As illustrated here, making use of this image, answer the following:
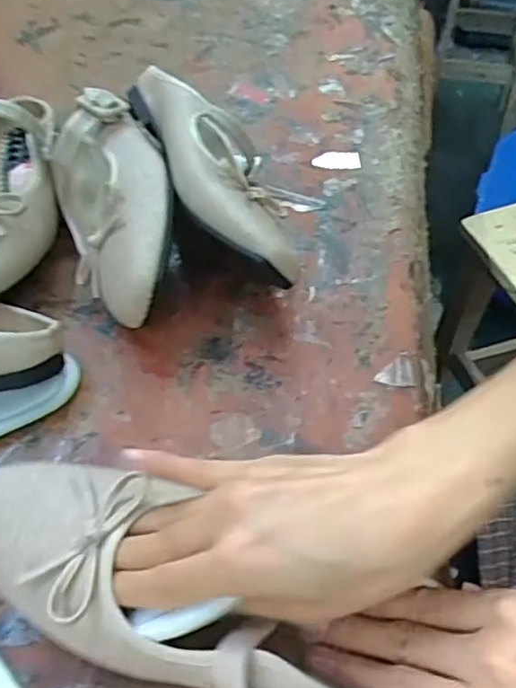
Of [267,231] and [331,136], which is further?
[331,136]

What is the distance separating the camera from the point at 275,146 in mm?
567

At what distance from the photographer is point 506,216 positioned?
792 millimetres

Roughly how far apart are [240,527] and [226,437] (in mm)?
134

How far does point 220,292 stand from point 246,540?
24.2cm

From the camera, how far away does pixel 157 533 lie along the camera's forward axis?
0.29 metres

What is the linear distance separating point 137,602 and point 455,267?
49.89 inches

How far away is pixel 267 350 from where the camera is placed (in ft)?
1.39

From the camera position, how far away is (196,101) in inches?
17.65

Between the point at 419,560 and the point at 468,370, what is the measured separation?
779 mm

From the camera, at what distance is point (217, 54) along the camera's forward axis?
0.65 metres

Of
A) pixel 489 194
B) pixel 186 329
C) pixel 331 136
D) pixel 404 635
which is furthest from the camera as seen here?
pixel 489 194

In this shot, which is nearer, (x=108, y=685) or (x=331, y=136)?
(x=108, y=685)

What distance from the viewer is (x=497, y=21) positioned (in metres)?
1.84

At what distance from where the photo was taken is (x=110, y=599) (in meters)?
0.28

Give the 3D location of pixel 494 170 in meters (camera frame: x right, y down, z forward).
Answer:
(0.487, -0.357, 1.316)

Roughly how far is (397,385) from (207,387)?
0.12 metres

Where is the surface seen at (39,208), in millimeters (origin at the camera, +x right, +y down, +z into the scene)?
(-153, -94, 447)

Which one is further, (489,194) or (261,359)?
(489,194)

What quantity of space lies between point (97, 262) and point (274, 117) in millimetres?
262

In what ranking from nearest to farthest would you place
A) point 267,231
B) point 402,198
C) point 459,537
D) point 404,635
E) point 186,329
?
point 459,537
point 404,635
point 267,231
point 186,329
point 402,198

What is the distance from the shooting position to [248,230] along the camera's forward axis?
1.245ft

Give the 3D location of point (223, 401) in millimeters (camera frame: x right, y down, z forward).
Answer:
(-22, 36, 396)
